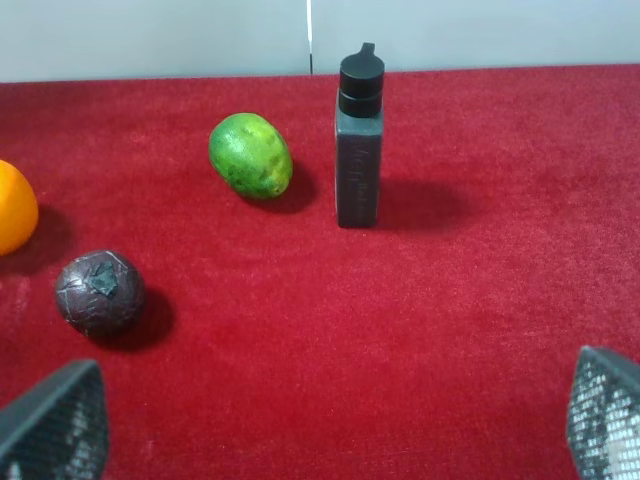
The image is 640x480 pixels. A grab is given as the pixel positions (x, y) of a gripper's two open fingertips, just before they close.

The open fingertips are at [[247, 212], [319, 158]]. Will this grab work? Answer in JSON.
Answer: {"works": false, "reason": "slips"}

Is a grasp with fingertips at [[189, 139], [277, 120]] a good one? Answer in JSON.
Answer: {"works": false, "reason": "slips"}

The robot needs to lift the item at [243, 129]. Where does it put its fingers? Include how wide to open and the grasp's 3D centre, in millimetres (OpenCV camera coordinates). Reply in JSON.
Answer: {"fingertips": [[206, 151], [299, 170]], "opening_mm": 86, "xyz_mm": [-61, -69, 525]}

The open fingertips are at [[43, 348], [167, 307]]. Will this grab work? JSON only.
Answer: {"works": false, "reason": "slips"}

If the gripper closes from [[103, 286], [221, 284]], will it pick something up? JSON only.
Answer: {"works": false, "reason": "finger_hits_object"}

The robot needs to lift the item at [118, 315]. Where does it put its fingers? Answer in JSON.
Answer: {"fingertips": [[46, 325], [157, 275]]}

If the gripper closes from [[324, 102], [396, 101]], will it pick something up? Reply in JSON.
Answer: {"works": true}

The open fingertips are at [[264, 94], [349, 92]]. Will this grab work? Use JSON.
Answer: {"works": false, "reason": "finger_hits_object"}

